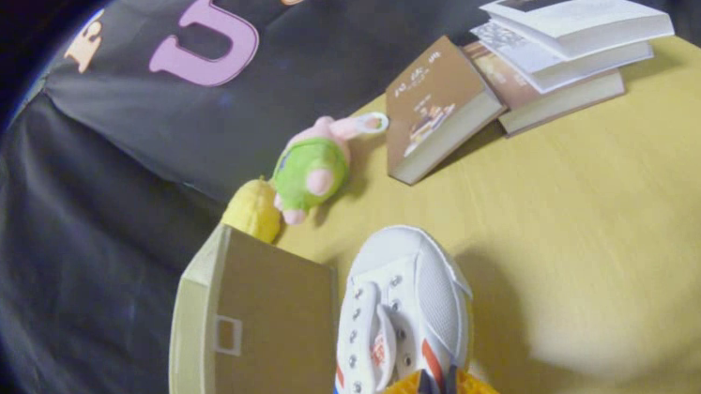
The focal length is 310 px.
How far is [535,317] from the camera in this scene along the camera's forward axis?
19.4cm

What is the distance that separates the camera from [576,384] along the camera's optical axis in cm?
13.7

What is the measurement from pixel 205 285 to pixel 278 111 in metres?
0.577

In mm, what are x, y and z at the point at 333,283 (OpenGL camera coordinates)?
(-26, -130, -398)

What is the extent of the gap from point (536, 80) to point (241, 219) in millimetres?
557

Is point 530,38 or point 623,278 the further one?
point 530,38

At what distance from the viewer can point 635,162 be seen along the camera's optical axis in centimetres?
19.0

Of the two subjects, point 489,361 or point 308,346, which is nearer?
point 489,361

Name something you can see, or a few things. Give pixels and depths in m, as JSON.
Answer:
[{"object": "storage box", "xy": [256, 340], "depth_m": 0.268}, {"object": "small yellow toy", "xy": [253, 208], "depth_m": 0.595}]

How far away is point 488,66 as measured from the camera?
388 mm

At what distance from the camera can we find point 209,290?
26.9 cm

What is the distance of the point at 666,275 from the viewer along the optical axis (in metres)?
0.127

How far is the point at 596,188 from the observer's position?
211 millimetres

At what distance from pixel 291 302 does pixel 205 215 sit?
849mm

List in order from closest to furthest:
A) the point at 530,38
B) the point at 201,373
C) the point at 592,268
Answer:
1. the point at 592,268
2. the point at 201,373
3. the point at 530,38

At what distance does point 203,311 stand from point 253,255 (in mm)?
200

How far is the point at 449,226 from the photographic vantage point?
314 millimetres

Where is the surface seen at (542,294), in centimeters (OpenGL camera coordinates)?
(15.3, -8.7, -20.0)
